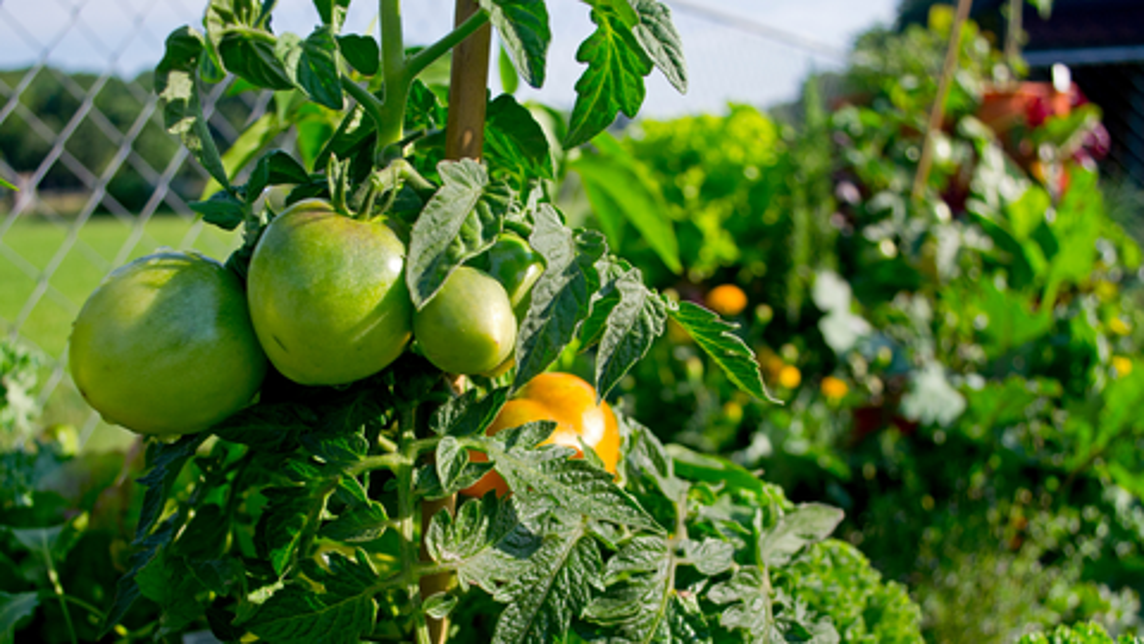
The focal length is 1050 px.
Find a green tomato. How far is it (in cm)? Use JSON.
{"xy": [168, 347], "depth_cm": 38.5}
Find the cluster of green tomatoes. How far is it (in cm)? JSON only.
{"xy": [284, 320], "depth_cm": 38.0}
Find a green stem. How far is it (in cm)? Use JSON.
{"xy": [444, 44], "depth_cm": 42.1}
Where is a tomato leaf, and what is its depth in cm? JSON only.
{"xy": [556, 292], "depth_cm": 39.4}
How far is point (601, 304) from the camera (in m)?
0.41
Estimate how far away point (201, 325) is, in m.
0.39
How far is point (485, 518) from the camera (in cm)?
44.4
